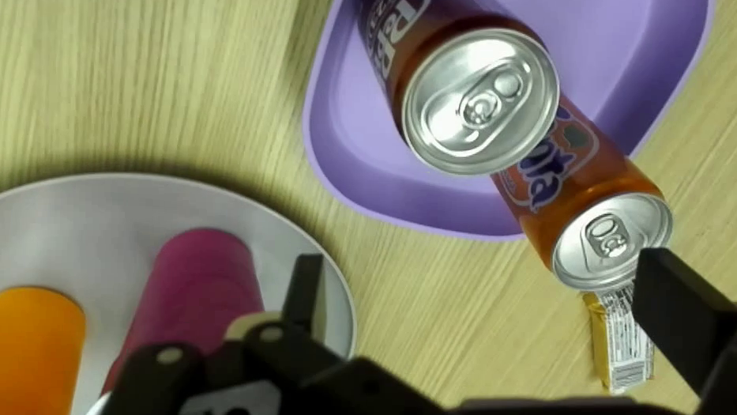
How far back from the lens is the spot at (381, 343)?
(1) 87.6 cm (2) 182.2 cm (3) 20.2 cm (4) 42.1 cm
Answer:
4
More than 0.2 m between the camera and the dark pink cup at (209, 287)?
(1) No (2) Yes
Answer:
2
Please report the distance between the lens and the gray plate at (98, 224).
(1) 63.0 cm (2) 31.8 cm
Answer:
2
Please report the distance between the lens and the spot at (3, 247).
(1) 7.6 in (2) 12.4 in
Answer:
2
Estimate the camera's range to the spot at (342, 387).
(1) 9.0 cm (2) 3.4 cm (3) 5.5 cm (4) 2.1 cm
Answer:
1
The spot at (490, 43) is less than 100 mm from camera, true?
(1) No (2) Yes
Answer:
1
